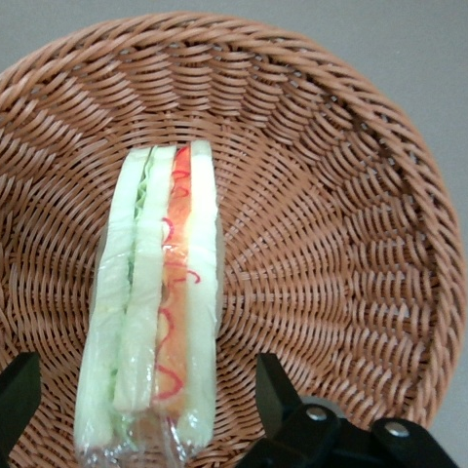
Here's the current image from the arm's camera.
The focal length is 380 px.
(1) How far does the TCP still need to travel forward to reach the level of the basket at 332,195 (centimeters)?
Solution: Still 7.6 centimeters.
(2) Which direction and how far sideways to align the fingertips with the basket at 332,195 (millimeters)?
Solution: Approximately 105 millimeters right.
